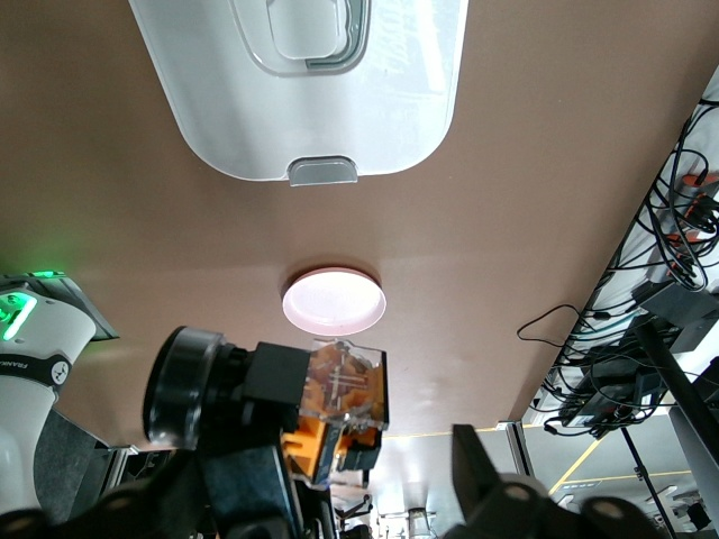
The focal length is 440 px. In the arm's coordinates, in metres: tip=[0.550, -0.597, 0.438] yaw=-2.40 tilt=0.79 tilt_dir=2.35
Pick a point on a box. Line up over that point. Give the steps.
Box: pixel (299, 84)
Where the gripper would land: (336, 429)
Offset right in the picture ≈ -0.026 m
Offset up in the picture ≈ 0.000 m
Picture right, in the arm's axes = (cos(yaw), sin(yaw)) = (cos(-2.40), sin(-2.40)) = (-0.737, -0.675)
Picture up, in the arm's axes = (-sin(yaw), cos(yaw)) = (0.675, -0.737)
Move = offset right * picture right + offset up * picture up = -0.026 * (-0.737, -0.675) + 0.000 * (0.675, -0.737) = (0.019, 0.018) m
Goal = tip + move = (0.550, -0.597) + (0.019, 0.018) = (0.569, -0.579) m
Length of the move = sqrt(0.019^2 + 0.018^2) = 0.026 m
Lined up already (within 0.02 m)? 0.026 >= 0.02, so no
